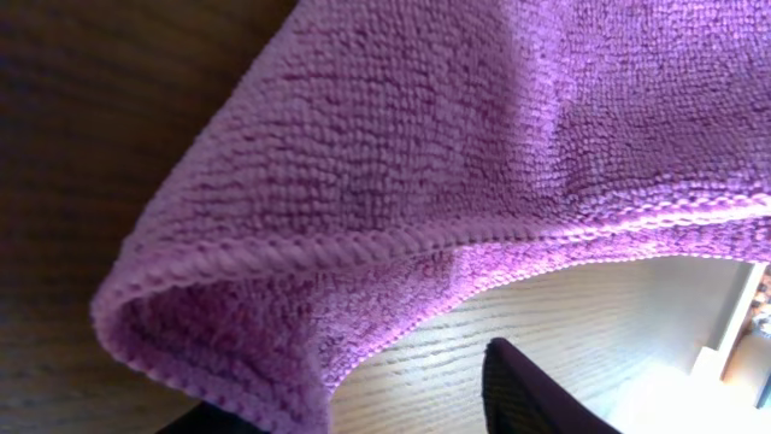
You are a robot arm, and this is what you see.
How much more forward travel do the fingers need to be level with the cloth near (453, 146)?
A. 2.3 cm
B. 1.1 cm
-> B.
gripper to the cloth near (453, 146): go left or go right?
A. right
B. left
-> A.
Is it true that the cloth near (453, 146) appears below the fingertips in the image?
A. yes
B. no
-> B.
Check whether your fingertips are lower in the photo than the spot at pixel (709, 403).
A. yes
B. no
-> B.
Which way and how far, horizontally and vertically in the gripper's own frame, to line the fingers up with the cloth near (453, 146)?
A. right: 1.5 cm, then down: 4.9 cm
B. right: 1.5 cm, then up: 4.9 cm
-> B.
